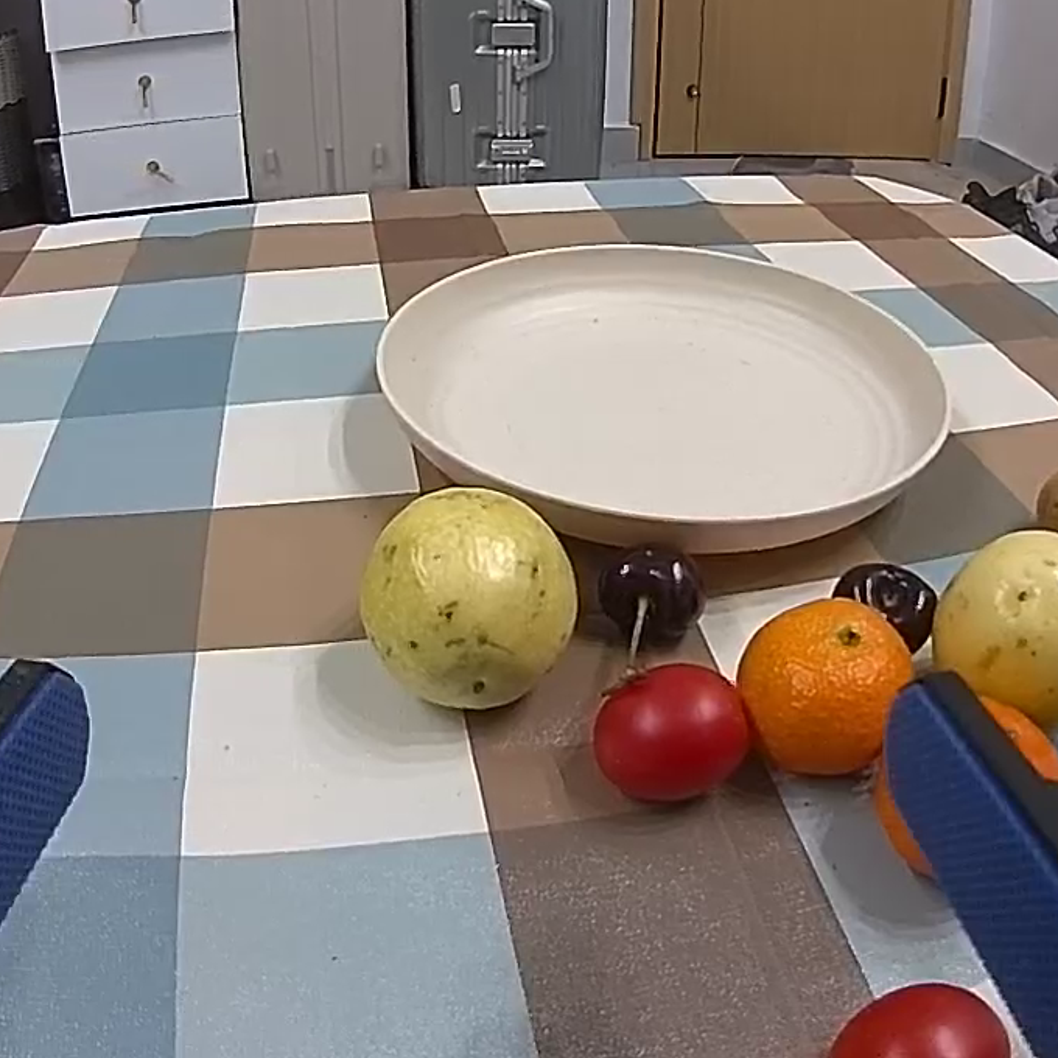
(1) If the large pale yellow-green round fruit at (470, 588) were nudged slightly leftward in the image, would it get farther sideways from the red round tomato at (668, 728)?
Solution: yes
(2) Which way in the image should the red round tomato at (668, 728) be dragged so it ends up nearer the large pale yellow-green round fruit at (470, 588), right or left?
Solution: left
(3) To centre the cream plate at (694, 399) in the frame, would a right or left pan of the camera help?
Solution: right
